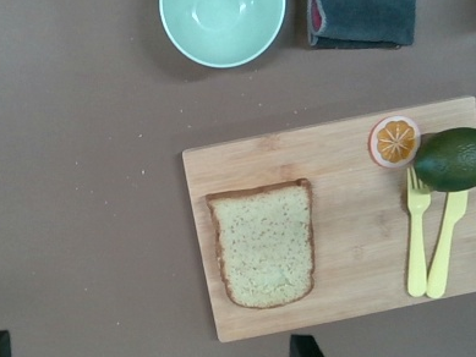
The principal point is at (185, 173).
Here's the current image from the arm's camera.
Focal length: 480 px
1. Work out the vector from the gripper's fingertips to the round dried orange slice, giving x, y, z in millimetres along the camera axes x right, y down, z forward.
(241, -99, 351)
